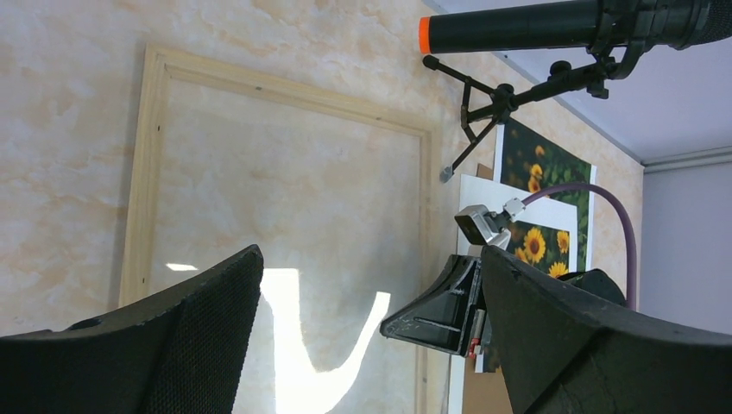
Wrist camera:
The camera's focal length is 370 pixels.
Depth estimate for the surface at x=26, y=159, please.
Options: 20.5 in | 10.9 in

10.9 in

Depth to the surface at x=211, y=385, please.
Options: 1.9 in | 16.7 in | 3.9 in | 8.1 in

3.9 in

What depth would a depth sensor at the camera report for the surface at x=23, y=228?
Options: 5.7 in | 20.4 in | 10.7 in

10.7 in

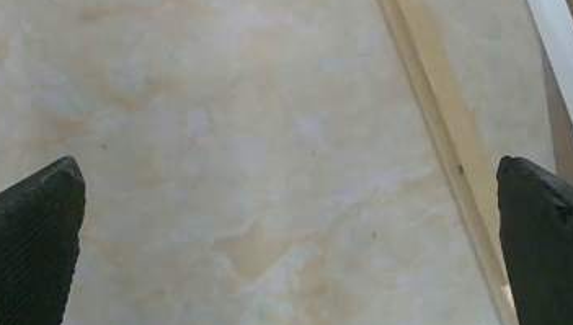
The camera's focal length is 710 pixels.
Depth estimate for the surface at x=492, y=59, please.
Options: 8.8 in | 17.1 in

17.1 in

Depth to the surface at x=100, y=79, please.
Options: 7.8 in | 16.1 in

16.1 in

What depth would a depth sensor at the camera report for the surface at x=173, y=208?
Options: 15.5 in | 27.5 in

15.5 in

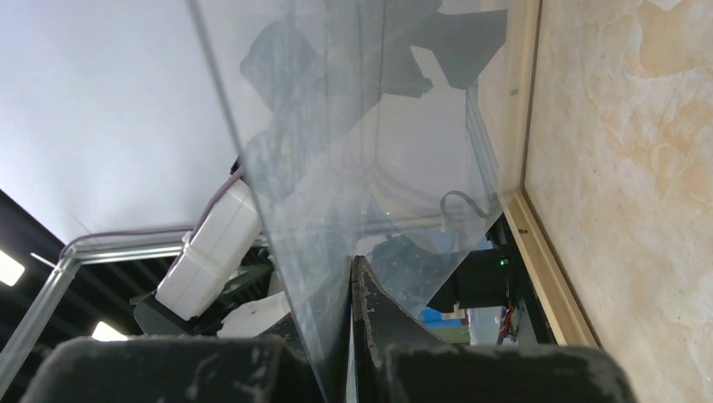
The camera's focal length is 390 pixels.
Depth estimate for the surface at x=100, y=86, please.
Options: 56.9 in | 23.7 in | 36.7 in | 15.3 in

23.7 in

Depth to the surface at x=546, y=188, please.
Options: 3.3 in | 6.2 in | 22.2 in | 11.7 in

11.7 in

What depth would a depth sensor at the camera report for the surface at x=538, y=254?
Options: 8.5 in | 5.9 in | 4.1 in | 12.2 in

12.2 in

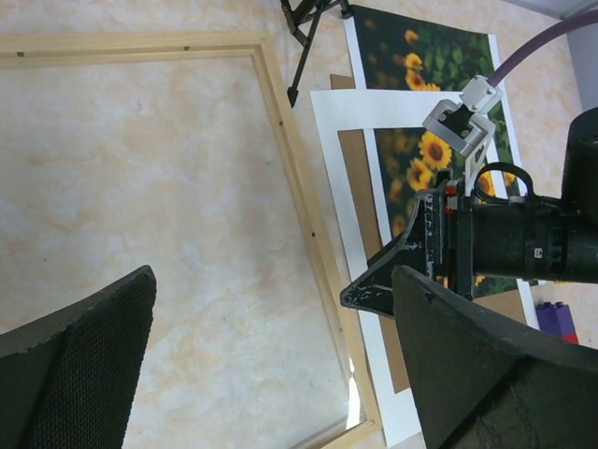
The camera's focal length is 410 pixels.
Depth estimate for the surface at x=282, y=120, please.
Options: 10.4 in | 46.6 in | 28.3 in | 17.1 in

17.1 in

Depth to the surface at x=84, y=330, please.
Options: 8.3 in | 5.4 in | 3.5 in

3.5 in

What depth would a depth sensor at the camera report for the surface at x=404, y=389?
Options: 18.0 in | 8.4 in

18.0 in

